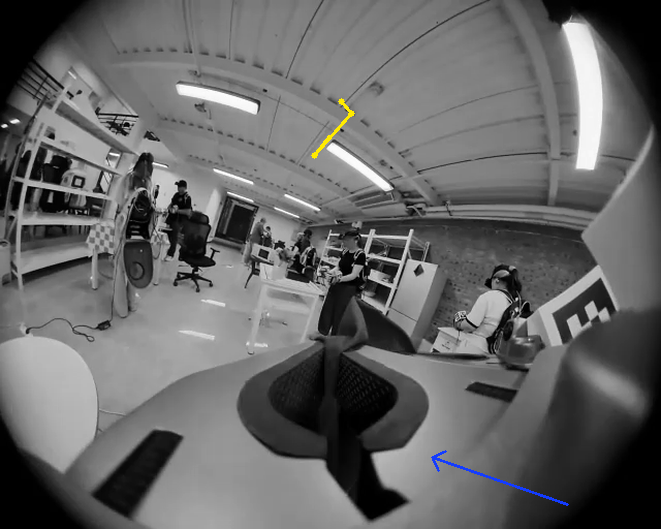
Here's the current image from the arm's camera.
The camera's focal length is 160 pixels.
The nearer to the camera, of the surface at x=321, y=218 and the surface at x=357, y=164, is the surface at x=357, y=164.
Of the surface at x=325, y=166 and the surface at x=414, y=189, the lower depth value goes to the surface at x=414, y=189.
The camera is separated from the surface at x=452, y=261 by 7 feet.
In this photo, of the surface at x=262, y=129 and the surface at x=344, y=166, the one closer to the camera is the surface at x=262, y=129.
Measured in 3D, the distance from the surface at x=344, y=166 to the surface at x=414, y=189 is 4 feet.
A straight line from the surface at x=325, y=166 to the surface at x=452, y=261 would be 9 feet long.
